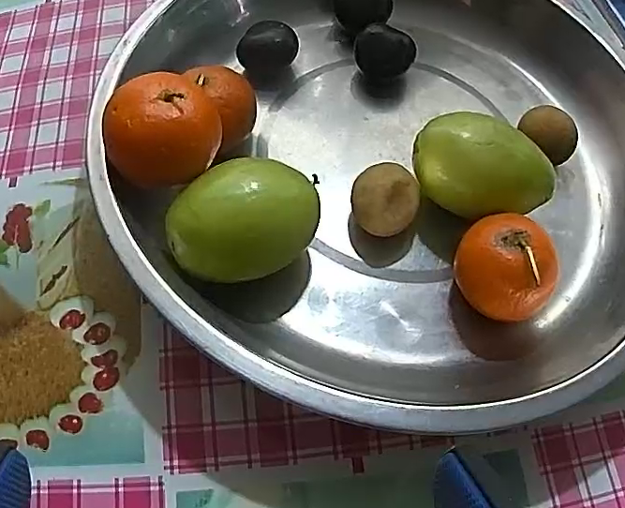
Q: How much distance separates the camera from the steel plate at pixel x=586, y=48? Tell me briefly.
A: Looks like 23.7 centimetres.
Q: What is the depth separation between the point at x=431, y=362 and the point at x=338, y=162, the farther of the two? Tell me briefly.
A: Close to 3.9 centimetres.
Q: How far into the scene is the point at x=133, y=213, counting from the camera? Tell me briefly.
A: 18.3 centimetres.
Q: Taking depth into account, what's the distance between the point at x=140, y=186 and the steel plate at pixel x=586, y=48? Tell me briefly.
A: Straight line: 20.9 centimetres.
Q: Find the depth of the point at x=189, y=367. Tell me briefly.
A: 18.6 centimetres.
